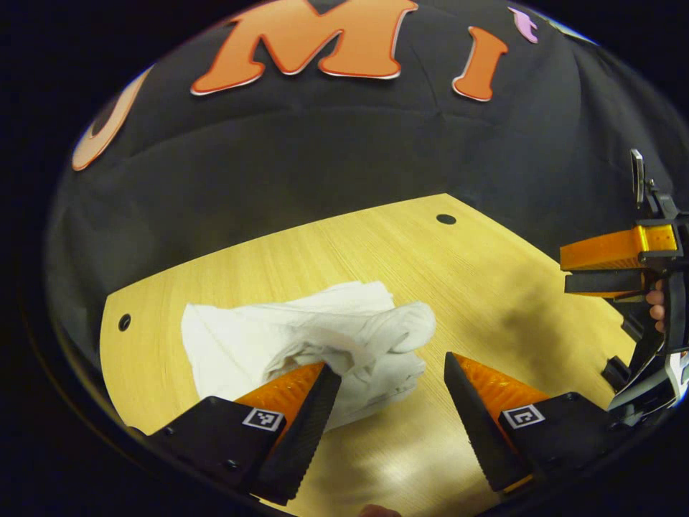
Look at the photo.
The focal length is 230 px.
Estimate the depth separation of the point at (381, 140) relative to the wooden table at (504, 287). Measure in mm. Roughly is fine. Format: JSON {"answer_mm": 105}
From where this photo was taken, how far away is the point at (525, 331), in mm? Roughly is fine. Format: JSON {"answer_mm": 247}
Between the point at (418, 219) and the point at (435, 261), what's closest to the camera? Format: JSON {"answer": "point at (435, 261)"}
please estimate depth for the point at (248, 220)
Measure in mm. Roughly is fine. Format: JSON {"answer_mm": 445}
The point at (391, 253) — depth, in mm? Roughly is fine. Format: JSON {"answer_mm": 421}
The point at (248, 220) and the wooden table at (504, 287): distance, in mm? Roughly is fine. Format: JSON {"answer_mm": 514}
How far is the point at (418, 219) from the point at (391, 253), in mm? Roughly is fine. Format: JSON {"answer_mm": 157}
The point at (484, 100) — depth, in mm? Roughly is fine. Format: JSON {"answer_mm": 382}
